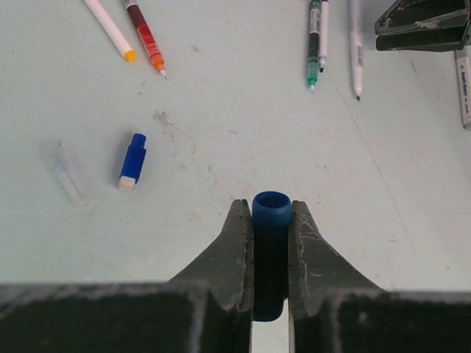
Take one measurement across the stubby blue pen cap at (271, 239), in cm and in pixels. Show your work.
Real span: about 3.8 cm
Edges: (271, 191), (271, 321)
Span in pixels = 321 - 191 = 130 px
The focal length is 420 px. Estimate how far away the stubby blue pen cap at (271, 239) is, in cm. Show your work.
Distance = focal length * real span / span in pixels = 420 * 3.8 / 130 = 12.3 cm
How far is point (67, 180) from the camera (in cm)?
27.0
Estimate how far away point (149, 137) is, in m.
0.30
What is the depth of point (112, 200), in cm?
27.8
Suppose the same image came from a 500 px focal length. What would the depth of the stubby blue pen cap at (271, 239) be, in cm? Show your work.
Distance = focal length * real span / span in pixels = 500 * 3.8 / 130 = 14.6 cm
